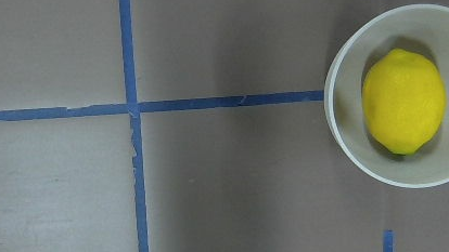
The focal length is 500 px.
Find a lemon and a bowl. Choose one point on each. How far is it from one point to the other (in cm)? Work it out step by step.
Lemon: at (405, 100), depth ≈ 43.0 cm
Bowl: at (440, 32), depth ≈ 43.9 cm
Difference in the image plane ≈ 7.0 cm
Depth difference = 43.9 - 43.0 = 0.9 cm
Total distance = sqrt(difference in the image plane^2 + depth difference^2) = sqrt(7.0^2 + 0.9^2) = 7.1 cm
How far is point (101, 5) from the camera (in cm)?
46.7
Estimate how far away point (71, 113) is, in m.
0.477
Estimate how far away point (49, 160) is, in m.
0.481
